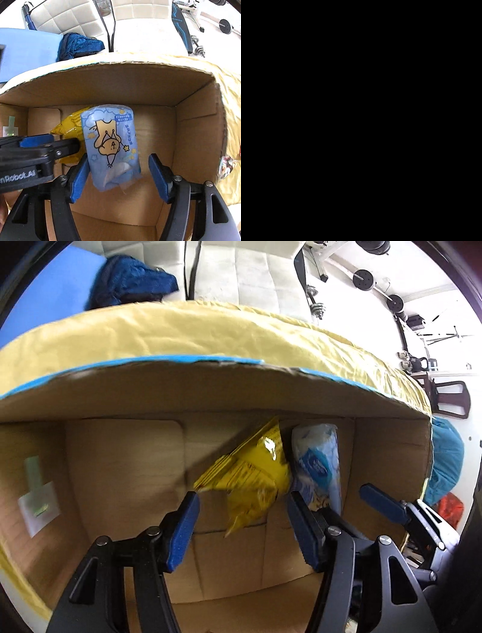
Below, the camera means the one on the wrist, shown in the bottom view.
Question: Looking at this photo, is pixel x=311, y=338 farther from the camera than the open cardboard box at x=120, y=470? Yes or no?
Answer: yes

Question: How far are the open cardboard box at x=120, y=470 and the yellow snack bag at x=250, y=479 from each other, in millimeters?
Answer: 110

Question: How much distance separates the camera from the yellow cloth at x=211, y=334, in millimeters?
Answer: 142

